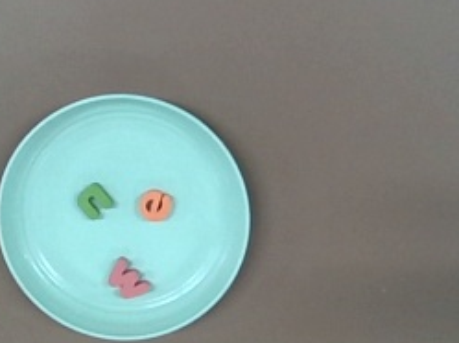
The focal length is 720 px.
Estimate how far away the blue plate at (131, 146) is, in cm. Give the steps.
Real size ≈ 20.0 cm
Edge pixels: (123, 94), (123, 340)
Size in the image = 340 − 94 = 246 px
Depth = focal length × real size / size in the image = 720 × 20.0 / 246 = 58.5 cm
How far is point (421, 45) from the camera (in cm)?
55.5
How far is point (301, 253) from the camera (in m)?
0.586
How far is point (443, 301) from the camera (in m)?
0.588
